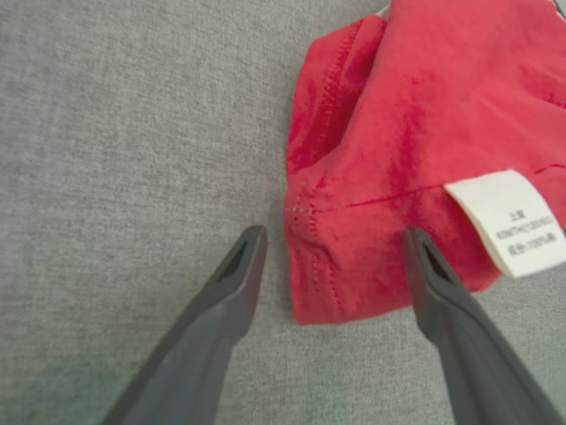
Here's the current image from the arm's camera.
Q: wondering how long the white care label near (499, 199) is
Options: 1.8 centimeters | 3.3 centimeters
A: 3.3 centimeters
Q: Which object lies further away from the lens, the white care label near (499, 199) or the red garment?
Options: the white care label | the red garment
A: the red garment
